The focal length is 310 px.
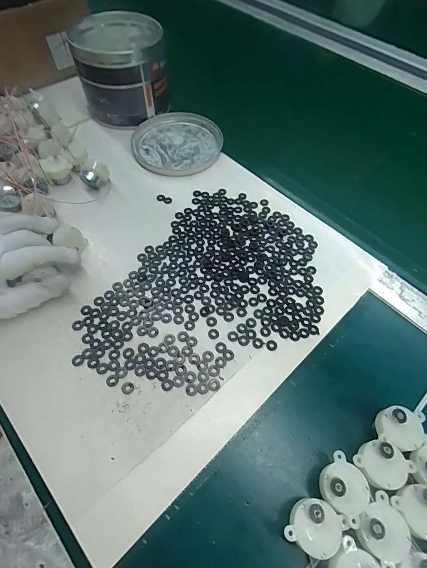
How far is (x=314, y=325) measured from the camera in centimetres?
30.9

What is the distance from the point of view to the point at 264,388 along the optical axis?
0.277 m

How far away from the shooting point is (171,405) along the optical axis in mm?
268

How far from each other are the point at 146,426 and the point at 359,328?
22.4 centimetres

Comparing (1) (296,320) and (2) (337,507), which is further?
(1) (296,320)

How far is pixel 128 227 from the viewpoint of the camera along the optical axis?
373 millimetres

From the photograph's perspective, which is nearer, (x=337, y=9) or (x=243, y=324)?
(x=243, y=324)

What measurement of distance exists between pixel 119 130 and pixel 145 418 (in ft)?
1.366

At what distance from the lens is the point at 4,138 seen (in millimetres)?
368

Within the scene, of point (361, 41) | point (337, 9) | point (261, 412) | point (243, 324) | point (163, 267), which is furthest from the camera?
point (337, 9)

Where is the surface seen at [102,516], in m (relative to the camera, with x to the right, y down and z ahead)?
(-0.082, 0.172, 0.226)

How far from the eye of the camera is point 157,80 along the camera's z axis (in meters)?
0.438

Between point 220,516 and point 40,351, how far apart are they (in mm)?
208

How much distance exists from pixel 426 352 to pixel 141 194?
369 mm

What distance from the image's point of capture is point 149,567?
21.4cm

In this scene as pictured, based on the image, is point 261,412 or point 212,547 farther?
point 261,412

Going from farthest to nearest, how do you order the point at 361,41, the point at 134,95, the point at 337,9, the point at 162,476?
the point at 337,9 → the point at 361,41 → the point at 134,95 → the point at 162,476

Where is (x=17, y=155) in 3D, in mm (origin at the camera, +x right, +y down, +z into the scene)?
(-244, -161, 381)

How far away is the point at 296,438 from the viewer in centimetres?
25.8

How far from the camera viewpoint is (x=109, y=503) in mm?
230

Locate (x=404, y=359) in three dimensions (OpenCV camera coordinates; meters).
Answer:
(0.184, 0.073, 0.294)

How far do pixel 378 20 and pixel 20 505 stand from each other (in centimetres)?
209.4

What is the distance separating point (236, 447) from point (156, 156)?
384 mm
